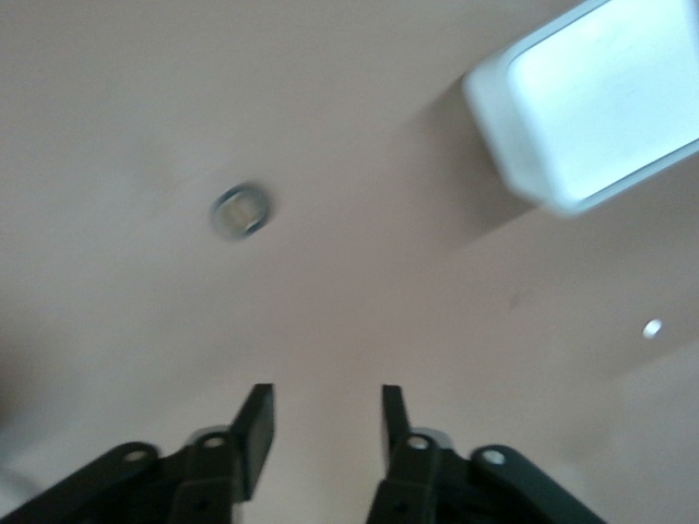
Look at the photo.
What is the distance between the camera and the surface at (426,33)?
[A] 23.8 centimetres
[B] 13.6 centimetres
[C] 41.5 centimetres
C
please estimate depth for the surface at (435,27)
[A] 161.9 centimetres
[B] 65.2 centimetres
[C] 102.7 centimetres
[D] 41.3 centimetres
D
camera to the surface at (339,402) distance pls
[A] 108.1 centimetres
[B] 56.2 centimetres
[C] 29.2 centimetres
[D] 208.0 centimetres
B
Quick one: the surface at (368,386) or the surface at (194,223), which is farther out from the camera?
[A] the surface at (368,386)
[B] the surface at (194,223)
A
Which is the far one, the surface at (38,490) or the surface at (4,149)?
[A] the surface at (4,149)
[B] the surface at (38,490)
B
